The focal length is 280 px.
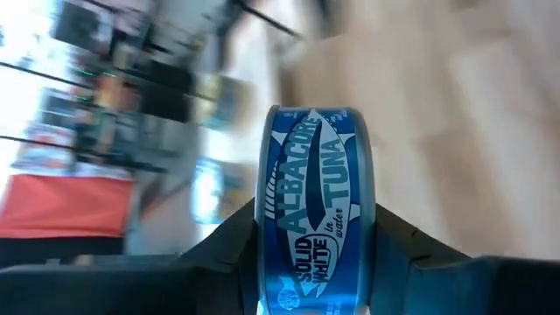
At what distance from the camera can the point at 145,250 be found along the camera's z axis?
387.2 centimetres

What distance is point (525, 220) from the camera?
0.543ft

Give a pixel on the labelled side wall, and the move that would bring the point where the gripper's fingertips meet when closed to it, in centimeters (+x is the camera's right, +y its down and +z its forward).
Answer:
(317, 166), offset (0.0, -1.7, -2.6)

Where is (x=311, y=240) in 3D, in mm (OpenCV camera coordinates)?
(9, 23, 81)

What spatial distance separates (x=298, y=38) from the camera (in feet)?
1.29

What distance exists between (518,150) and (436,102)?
0.219 feet

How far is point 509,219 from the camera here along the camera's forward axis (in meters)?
0.17

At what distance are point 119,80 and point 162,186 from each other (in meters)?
1.43

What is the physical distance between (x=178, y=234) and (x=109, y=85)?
200.8cm

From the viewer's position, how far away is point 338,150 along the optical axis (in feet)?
0.28

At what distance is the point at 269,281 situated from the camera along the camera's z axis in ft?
0.27

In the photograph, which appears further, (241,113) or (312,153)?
(241,113)

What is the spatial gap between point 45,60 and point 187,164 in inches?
77.02

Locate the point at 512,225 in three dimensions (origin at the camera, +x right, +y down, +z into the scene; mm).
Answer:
(140, 39, 170)

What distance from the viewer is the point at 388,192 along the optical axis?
241 mm

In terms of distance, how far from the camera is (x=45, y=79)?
314.6 centimetres

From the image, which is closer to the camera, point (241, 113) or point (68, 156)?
point (241, 113)

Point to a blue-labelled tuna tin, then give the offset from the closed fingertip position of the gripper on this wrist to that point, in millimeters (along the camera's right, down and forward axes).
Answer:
[317, 201], offset (0, -7, -28)

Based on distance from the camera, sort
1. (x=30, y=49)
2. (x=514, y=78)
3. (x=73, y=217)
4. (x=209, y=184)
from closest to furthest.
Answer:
1. (x=514, y=78)
2. (x=209, y=184)
3. (x=30, y=49)
4. (x=73, y=217)
